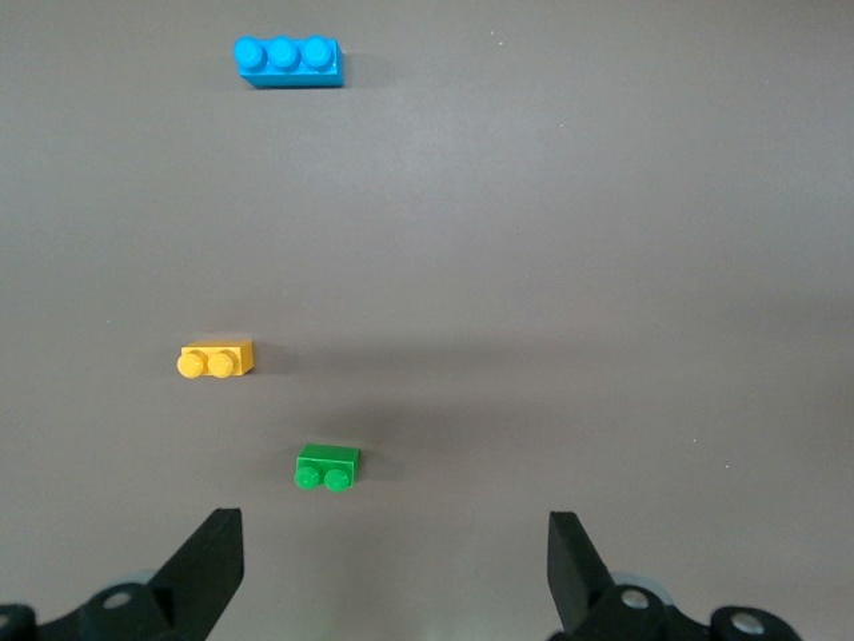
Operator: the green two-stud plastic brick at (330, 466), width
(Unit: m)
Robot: about 0.066 m
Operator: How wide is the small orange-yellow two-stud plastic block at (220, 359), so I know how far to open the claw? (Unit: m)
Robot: about 0.037 m
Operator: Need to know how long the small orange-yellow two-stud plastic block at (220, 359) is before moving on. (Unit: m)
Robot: about 0.072 m
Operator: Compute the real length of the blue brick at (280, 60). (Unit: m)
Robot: about 0.098 m
